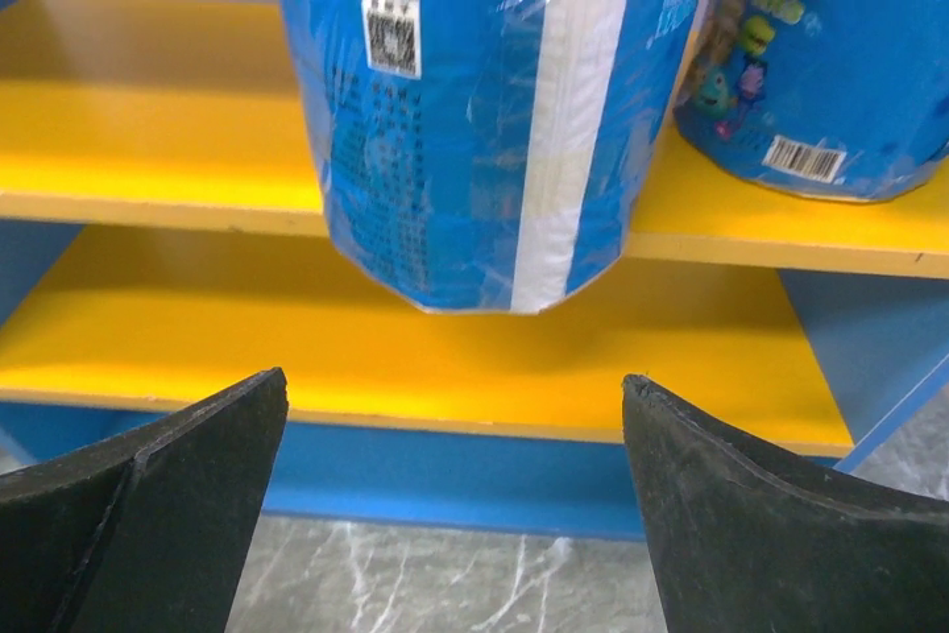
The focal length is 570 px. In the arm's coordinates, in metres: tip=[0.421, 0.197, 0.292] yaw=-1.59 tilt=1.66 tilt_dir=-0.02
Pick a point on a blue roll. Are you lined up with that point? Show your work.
Blue roll: pixel (487, 102)
Spot straight below the gripper: (458, 585)
Error right in the image: about 0.009 m
Error up in the image: about 0.027 m
Image right, in the arm's axes = (cos(yaw), sin(yaw)) = (cos(-1.59), sin(-1.59)) = (-0.019, -1.000)
Image up, in the arm's axes = (-sin(yaw), cos(yaw)) = (1.000, -0.019)
Move = error right * image right + error up * image up = 0.009 * (-0.019, -1.000) + 0.027 * (1.000, -0.019) = (0.027, -0.010) m
New position = tip + move = (0.421, 0.197) + (0.027, -0.010) = (0.448, 0.187) m
Length of the move = sqrt(0.027^2 + (-0.010)^2) = 0.029 m
Lined up (within 0.02 m)? 0.029 >= 0.02, so no
